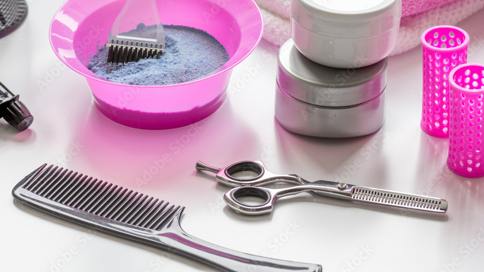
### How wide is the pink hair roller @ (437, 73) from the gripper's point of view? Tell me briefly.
Best guess: 2.9 cm.

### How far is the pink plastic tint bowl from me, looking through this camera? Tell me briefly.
71.3 cm, roughly.

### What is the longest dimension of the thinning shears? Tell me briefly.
It comes to about 15.9 cm.

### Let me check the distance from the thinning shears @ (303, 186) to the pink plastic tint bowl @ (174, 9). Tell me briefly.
roughly 18.8 cm

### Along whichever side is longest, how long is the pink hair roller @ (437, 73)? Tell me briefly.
About 7.3 cm.

